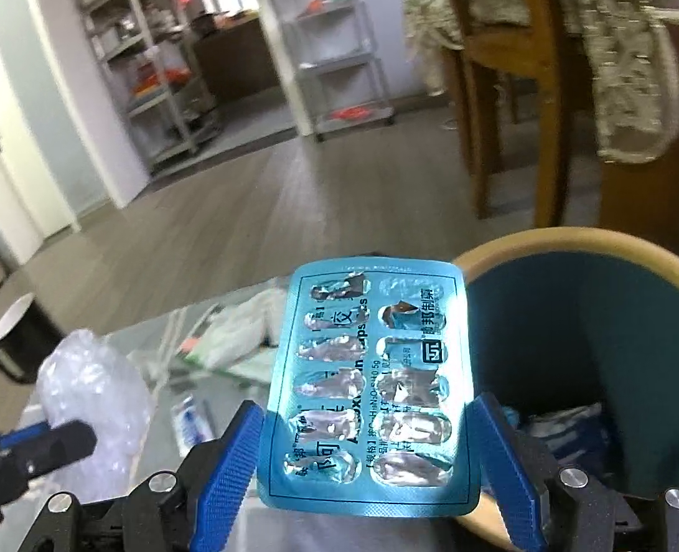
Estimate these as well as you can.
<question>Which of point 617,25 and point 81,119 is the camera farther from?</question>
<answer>point 81,119</answer>
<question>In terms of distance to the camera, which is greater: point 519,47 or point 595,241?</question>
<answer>point 519,47</answer>
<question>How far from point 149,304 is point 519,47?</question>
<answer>around 0.999 m</answer>
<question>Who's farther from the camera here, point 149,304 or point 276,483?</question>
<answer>point 149,304</answer>
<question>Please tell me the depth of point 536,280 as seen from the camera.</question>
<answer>around 0.302 m</answer>
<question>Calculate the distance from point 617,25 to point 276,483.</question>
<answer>around 0.367 m</answer>
